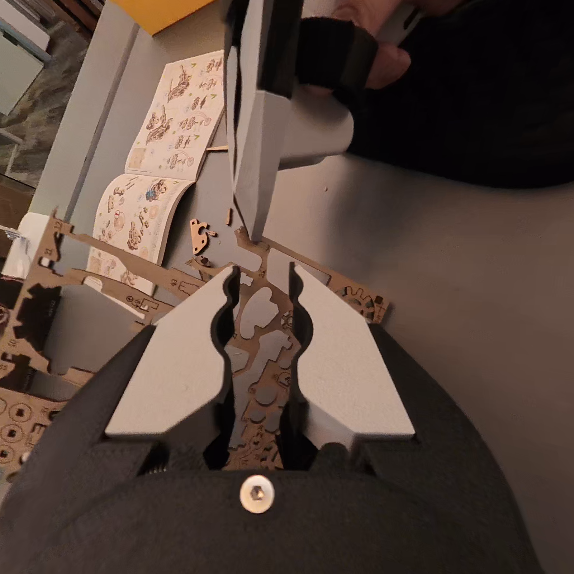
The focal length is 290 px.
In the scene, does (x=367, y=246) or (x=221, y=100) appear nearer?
(x=367, y=246)

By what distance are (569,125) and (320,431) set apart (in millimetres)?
182

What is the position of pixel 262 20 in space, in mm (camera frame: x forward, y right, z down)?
(109, -10, -99)

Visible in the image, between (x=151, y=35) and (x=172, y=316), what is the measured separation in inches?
20.26

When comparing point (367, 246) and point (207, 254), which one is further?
point (207, 254)

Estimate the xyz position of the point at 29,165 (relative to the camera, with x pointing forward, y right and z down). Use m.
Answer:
(2.625, -2.490, -1.168)

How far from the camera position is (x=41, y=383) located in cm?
34.8

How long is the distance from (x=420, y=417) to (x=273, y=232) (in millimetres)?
188

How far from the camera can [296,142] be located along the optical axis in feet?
0.45

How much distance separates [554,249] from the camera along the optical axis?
0.15 metres

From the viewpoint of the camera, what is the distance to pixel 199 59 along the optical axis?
1.111 feet

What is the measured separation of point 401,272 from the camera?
0.18m

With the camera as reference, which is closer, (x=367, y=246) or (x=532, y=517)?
(x=532, y=517)

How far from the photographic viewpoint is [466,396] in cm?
15.5

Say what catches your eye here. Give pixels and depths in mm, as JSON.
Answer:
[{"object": "open instruction booklet", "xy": [160, 172], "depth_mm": 321}, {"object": "laser-cut wooden parts sheet", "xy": [8, 338], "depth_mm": 132}]

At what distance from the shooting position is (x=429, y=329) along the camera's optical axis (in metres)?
0.17

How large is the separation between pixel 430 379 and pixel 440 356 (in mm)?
99

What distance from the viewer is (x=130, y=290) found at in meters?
0.14
